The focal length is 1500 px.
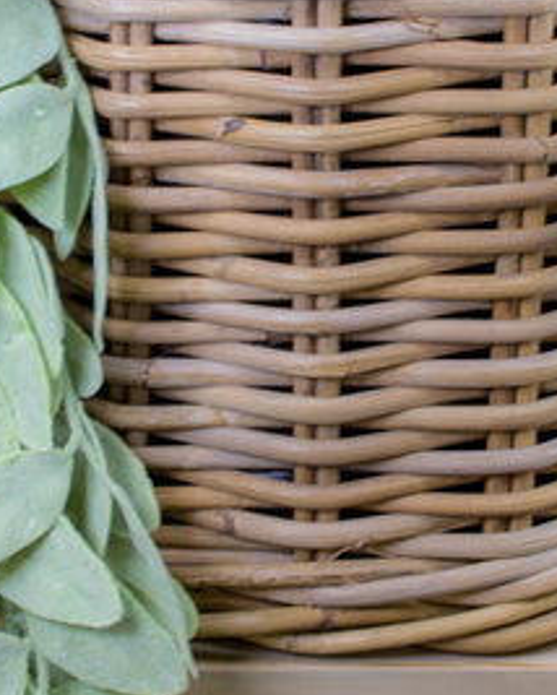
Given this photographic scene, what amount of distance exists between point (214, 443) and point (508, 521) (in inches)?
3.9

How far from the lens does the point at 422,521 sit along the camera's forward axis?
0.49 meters

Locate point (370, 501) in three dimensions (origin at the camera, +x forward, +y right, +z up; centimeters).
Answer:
(49, 3, -5)

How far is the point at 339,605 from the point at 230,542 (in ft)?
0.13

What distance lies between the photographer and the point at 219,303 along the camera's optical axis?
19.0 inches

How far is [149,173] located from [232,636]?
158mm

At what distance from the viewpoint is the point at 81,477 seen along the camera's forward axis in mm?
483

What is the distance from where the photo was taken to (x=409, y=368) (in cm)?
48

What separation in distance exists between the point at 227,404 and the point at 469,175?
11 centimetres

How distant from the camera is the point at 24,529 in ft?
1.51

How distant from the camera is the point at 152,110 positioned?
459 mm

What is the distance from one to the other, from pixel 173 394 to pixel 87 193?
0.24 feet

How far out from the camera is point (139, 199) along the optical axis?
1.55ft

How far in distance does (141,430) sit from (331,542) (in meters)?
0.07

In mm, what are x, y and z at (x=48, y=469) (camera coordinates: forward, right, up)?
(462, -69, -36)

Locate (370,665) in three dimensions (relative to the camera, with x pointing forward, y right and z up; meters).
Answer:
(0.51, 0.03, -0.10)

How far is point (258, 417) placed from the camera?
488 mm

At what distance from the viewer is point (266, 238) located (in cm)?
46
